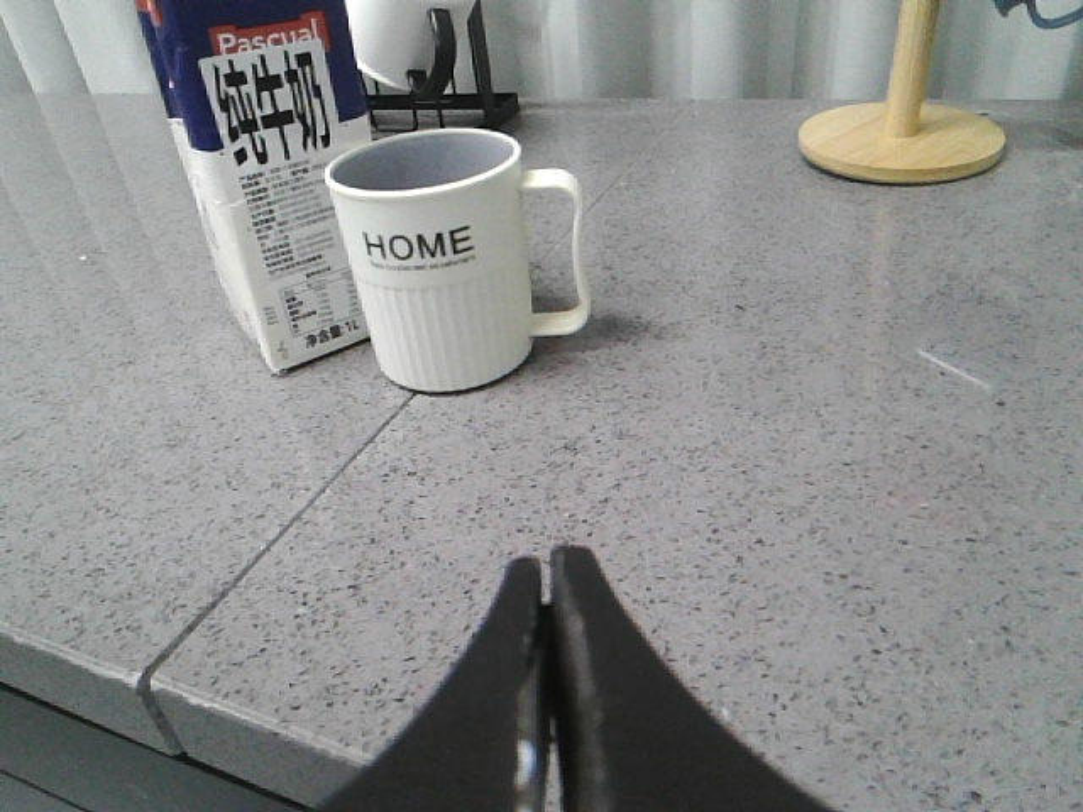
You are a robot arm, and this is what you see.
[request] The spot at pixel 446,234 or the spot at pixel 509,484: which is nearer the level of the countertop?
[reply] The spot at pixel 509,484
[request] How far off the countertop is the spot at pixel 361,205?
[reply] 0.092 m
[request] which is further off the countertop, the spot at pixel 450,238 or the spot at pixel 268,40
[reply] The spot at pixel 268,40
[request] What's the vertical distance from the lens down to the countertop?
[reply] 0.209 m
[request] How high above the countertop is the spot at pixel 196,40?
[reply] 0.151 m
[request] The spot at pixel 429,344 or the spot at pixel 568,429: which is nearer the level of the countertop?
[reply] The spot at pixel 568,429
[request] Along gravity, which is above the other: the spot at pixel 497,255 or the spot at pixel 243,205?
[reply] The spot at pixel 243,205
